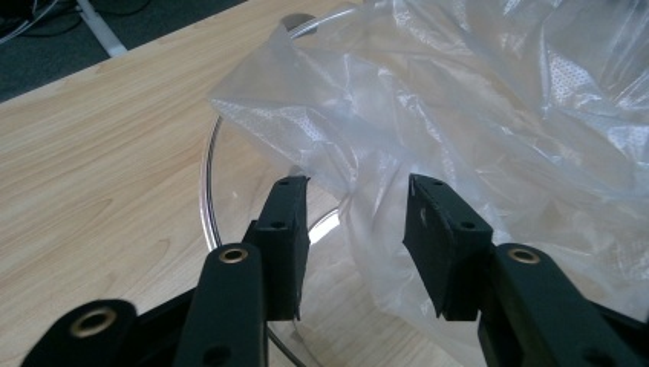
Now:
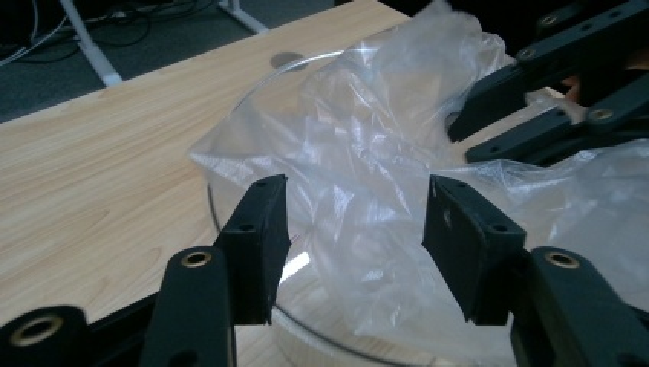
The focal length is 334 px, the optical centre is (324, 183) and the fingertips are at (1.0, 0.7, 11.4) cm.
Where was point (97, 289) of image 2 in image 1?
[104, 285]
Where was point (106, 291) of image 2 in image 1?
[113, 287]
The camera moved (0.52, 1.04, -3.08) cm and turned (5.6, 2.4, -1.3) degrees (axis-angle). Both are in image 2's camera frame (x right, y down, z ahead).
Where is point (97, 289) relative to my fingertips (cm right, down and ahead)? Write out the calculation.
In image 1: (104, 285)
Lens distortion: small
Without the rotation = (104, 285) rotated by (-5.6, -2.4, 1.3) degrees = (72, 320)
Disparity in y = 320 - 289 = 31 px
Pixels from centre = 320 - 183 = 137 px
Depth = (focal length × move down - pixels from centre × move ahead) / disparity = (334 × 1.04 - 137 × (-3.08)) / 31 = (347.36 - (-421.96)) / 31 = 769.32 / 31 = 24.8 cm
Right of the camera ≈ -17.1 cm
Down from the camera ≈ 8.0 cm
Offset = (right, down, depth) - fingertips = (-17.1, 8.0, 24.8) - (1.0, 0.7, 11.4) = (-18.1, 7.3, 13.4) cm
Would closing now pinch that exact spot? no
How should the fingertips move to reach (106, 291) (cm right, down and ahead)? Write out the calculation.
In image 1: (113, 287)
Lens distortion: small
Without the rotation = (113, 287) rotated by (-5.6, -2.4, 1.3) degrees = (82, 322)
Disparity in y = 322 - 291 = 31 px
Pixels from centre = 322 - 183 = 139 px
Depth = (focal length × move down - pixels from centre × move ahead) / disparity = (334 × 1.04 - 139 × (-3.08)) / 31 = (347.36 - (-428.12)) / 31 = 775.48 / 31 = 25.0 cm
Right of the camera ≈ -16.6 cm
Down from the camera ≈ 8.2 cm
Offset = (right, down, depth) - fingertips = (-16.6, 8.2, 25.0) - (1.0, 0.7, 11.4) = (-17.6, 7.5, 13.6) cm
Would closing now pinch that exact spot? no
